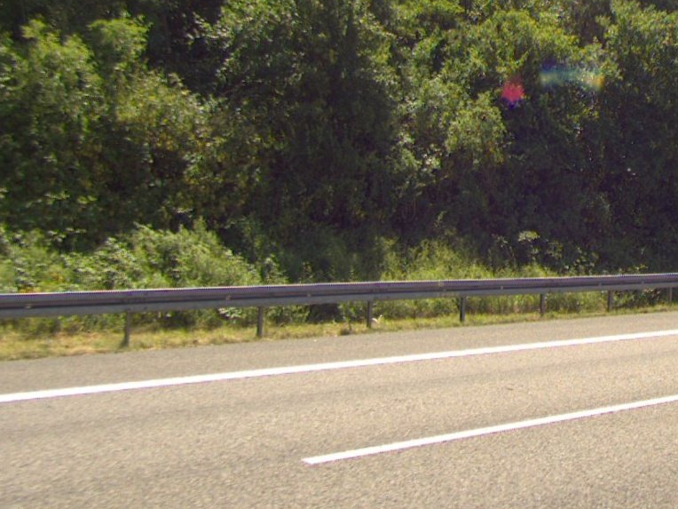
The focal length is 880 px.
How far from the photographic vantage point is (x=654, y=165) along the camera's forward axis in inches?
915

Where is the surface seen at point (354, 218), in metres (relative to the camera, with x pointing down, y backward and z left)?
(-0.76, -20.17, -0.39)

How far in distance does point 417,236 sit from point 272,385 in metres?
11.8

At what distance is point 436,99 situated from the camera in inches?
863

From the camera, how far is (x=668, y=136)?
24.8 metres

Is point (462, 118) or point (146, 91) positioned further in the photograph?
point (462, 118)

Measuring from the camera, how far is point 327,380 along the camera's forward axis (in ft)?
30.4

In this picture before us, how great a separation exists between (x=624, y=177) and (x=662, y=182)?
1.51 meters

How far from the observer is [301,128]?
66.1ft

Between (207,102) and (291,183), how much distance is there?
93.5 inches

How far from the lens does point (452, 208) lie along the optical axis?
70.0ft

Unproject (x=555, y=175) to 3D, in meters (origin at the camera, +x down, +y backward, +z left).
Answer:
(-2.07, -23.40, -5.87)

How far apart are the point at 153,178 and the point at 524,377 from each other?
10651 mm

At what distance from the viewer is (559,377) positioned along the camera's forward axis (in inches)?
354

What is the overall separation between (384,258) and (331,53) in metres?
4.44

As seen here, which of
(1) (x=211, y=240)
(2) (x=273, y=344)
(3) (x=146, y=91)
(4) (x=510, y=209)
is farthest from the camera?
(4) (x=510, y=209)

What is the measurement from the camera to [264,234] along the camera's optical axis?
63.1ft

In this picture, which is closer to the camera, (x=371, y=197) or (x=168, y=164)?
(x=168, y=164)

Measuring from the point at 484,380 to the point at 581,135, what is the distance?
15.9 m

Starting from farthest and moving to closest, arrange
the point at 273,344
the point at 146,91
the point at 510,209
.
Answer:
the point at 510,209, the point at 146,91, the point at 273,344

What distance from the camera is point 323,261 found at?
1826 cm

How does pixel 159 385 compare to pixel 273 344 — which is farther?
pixel 273 344

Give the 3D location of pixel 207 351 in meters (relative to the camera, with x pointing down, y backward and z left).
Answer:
(1.19, -11.87, 1.64)
